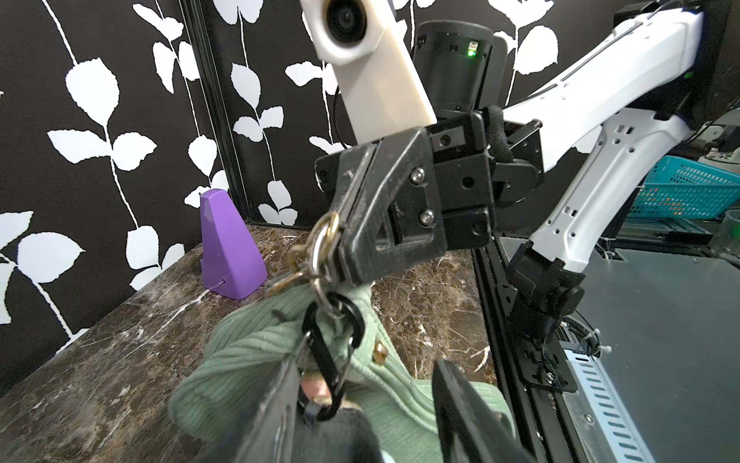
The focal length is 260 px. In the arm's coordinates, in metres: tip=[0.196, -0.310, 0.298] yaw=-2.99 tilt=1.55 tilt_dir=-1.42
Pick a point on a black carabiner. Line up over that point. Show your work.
Black carabiner: pixel (322, 357)
Going straight down, the gripper lands at: (363, 371)
Gap right in the image ≈ -0.013 m
Gap up in the image ≈ -0.002 m
Image right, in the arm's axes = (cos(yaw), sin(yaw)) = (cos(-2.99), sin(-2.99)) = (-0.989, -0.151)
Image up, in the arm's axes = (-sin(yaw), cos(yaw)) = (0.151, -0.989)
Move = gap right * image right + gap up * image up = -0.013 * (-0.989, -0.151) + (-0.002) * (0.151, -0.989) = (0.013, 0.004) m
Target = tip + move = (0.196, -0.310) + (0.013, 0.004) = (0.209, -0.306) m
Length of the move = sqrt(0.013^2 + 0.004^2) = 0.014 m
Lined up before the move (within 0.02 m)? 0.014 < 0.02, so yes
